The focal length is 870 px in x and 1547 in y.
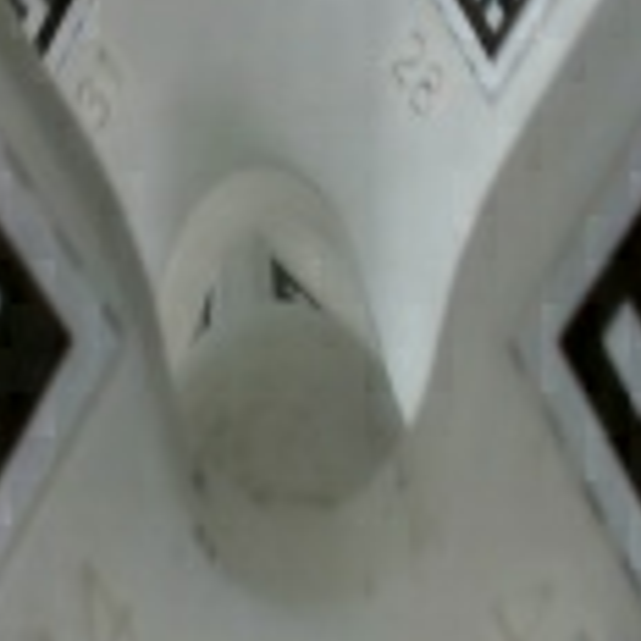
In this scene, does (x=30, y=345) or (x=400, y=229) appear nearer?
(x=30, y=345)

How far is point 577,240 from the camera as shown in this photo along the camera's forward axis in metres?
0.063

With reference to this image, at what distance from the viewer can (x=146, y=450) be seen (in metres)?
0.064

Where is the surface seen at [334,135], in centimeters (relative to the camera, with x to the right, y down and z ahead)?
(0.3, -2.0, 17.0)

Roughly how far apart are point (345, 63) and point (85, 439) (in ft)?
0.368

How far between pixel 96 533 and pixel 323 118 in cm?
11.1

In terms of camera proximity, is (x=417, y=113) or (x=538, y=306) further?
(x=417, y=113)

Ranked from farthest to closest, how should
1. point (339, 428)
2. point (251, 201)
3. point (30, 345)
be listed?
point (251, 201) → point (339, 428) → point (30, 345)

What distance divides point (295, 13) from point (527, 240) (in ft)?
0.355

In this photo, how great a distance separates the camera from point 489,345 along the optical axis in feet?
0.212

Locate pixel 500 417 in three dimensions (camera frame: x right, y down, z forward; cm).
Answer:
(1.3, 0.4, 6.5)

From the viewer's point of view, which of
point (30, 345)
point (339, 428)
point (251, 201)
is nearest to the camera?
point (30, 345)

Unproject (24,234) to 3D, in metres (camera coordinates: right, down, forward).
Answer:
(-0.021, -0.003, 0.060)

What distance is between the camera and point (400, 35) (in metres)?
0.169

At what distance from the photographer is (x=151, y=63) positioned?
0.539ft

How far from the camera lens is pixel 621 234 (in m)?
0.063

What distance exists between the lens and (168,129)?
6.56 inches

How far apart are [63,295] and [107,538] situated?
11 millimetres

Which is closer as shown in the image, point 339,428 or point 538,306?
point 538,306

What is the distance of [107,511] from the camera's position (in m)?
0.065

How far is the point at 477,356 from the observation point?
0.065 metres
